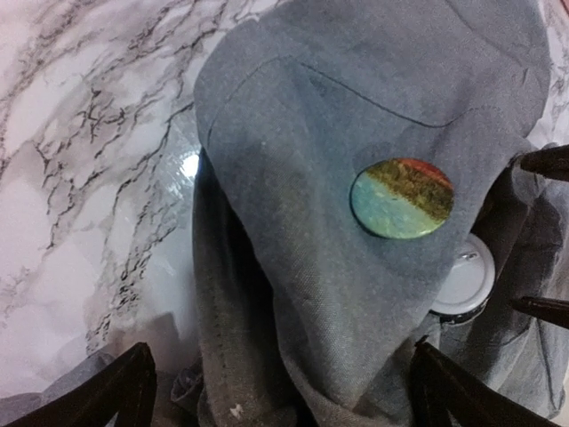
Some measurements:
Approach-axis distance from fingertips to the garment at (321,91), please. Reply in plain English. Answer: The forward offset of the garment at (321,91) from the gripper's fingertips along the gripper's pointing direction is 8.6 centimetres.
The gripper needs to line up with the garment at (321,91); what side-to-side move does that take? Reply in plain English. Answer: With respect to the gripper tips, the lateral displacement of the garment at (321,91) is 1.8 centimetres right.
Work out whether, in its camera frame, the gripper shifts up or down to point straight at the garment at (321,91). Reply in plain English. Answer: Going by the hand-eye camera, the hand must shift toward the garment at (321,91) up.
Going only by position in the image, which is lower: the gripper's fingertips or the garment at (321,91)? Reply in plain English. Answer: The gripper's fingertips are lower in the image.
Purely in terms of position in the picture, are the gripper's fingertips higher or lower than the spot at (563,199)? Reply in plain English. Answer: In the picture, the gripper's fingertips appear lower than the spot at (563,199).
